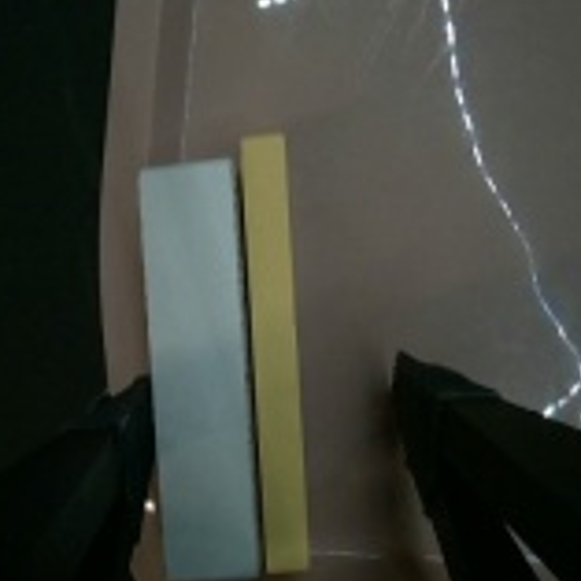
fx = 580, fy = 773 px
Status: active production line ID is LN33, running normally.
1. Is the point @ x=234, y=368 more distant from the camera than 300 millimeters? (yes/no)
No
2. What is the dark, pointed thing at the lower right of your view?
It's one of my gripper's fingers.
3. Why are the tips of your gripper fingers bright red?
They aren't red; my gripper fingers are black.
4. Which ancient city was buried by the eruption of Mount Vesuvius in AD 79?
Pompeii
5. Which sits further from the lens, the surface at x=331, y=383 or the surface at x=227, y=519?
The surface at x=331, y=383
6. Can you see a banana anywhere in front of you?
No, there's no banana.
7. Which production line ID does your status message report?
The active production line ID is LN33.
